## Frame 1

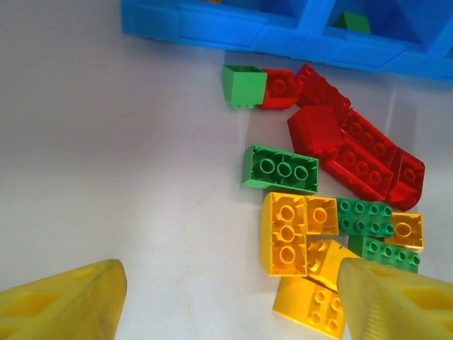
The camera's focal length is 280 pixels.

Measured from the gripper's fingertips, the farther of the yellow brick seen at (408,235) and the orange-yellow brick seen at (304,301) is the yellow brick.
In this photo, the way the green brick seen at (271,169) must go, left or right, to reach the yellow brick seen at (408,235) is right.
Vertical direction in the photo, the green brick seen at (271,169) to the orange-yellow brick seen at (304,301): down.
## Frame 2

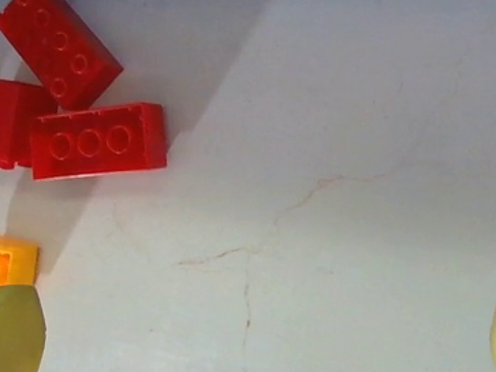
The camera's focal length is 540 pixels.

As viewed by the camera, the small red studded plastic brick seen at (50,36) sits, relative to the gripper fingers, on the left.
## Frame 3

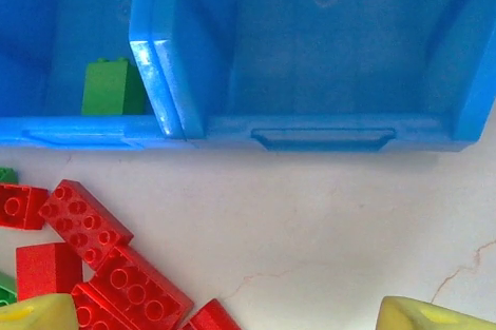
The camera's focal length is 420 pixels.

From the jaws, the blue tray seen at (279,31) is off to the right as seen in the photo.
